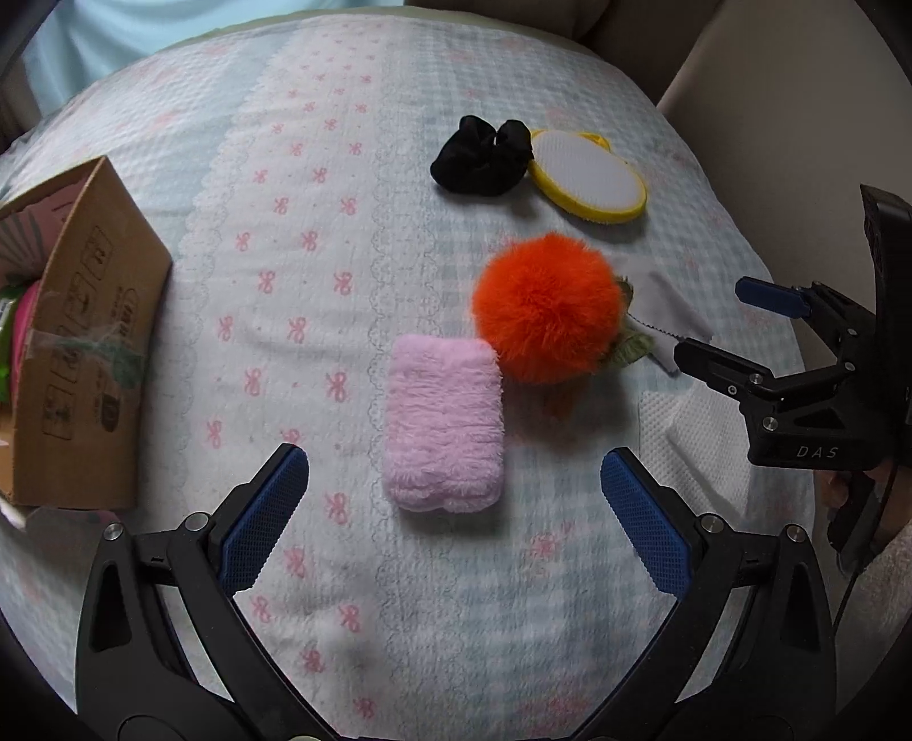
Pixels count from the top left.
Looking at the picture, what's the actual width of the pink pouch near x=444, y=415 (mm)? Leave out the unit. 48
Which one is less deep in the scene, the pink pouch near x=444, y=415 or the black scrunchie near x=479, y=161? pink pouch
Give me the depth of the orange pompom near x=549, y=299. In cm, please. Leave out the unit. 14.0
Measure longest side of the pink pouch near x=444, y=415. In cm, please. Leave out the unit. 7.2
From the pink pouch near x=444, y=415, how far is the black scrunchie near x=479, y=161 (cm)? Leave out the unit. 17.0
